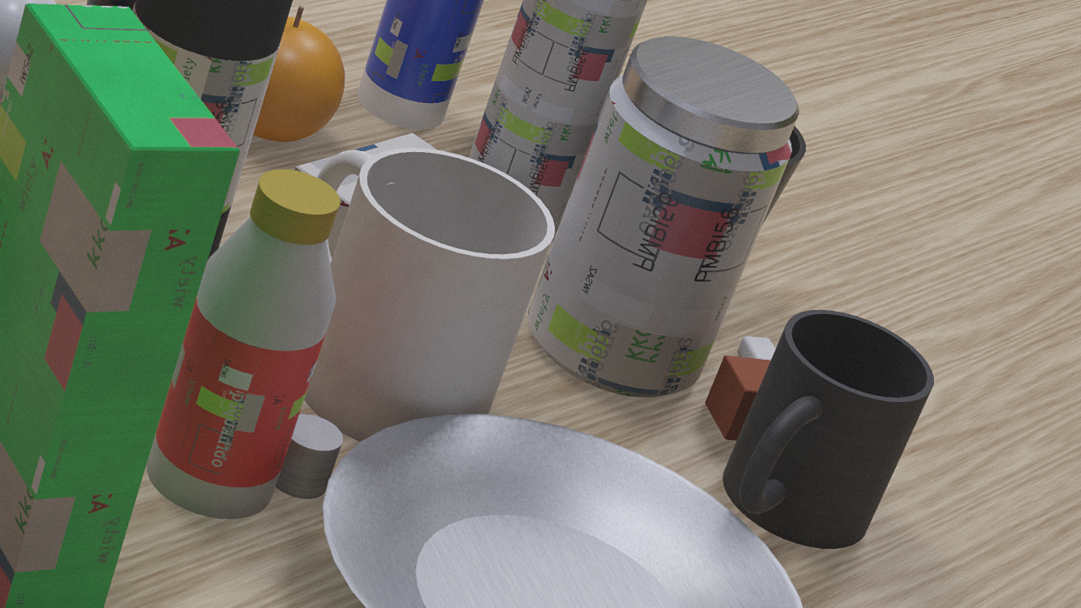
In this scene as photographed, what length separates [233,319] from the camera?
1007 millimetres

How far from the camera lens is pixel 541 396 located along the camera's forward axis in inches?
47.04

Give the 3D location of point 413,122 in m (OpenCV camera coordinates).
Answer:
(-0.062, -0.088, 1.366)

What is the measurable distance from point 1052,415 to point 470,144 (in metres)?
0.309

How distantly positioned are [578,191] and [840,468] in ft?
0.542

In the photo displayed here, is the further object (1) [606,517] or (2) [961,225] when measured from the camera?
(2) [961,225]

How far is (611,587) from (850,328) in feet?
0.564

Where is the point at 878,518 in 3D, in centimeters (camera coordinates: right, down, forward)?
(14.4, 9.1, 119.7)

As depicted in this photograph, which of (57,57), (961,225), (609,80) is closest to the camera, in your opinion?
(57,57)

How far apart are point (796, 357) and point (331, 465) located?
0.646ft

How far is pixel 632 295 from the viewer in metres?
1.185

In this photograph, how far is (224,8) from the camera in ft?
3.594

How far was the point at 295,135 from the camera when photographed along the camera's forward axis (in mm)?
1297

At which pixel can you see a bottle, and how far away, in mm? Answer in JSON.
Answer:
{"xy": [249, 353], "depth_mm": 1011}

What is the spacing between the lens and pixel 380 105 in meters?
1.364

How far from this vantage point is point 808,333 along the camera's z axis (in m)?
1.175

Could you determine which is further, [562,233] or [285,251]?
[562,233]

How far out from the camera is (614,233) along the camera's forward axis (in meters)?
1.178
